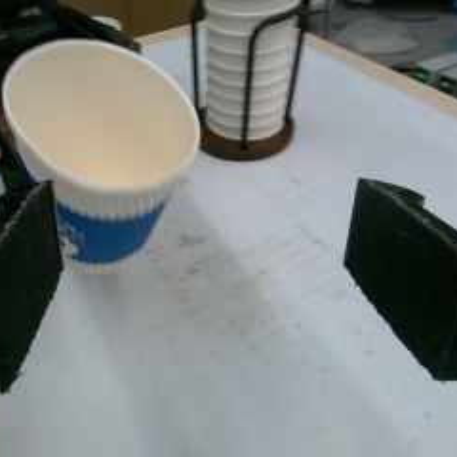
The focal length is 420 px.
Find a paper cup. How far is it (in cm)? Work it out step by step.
Pixel: (99, 111)
Endpoints: (67, 40), (150, 230)
Apparent span = √((150 − 67)² + (230 − 40)²) = 207 px
True span ≈ 8.9 cm
Distance = focal length × true span / apparent span = 420 × 8.9 / 207 = 18.1 cm
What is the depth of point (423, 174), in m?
0.371
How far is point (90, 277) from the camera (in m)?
0.309
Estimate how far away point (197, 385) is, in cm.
24.5
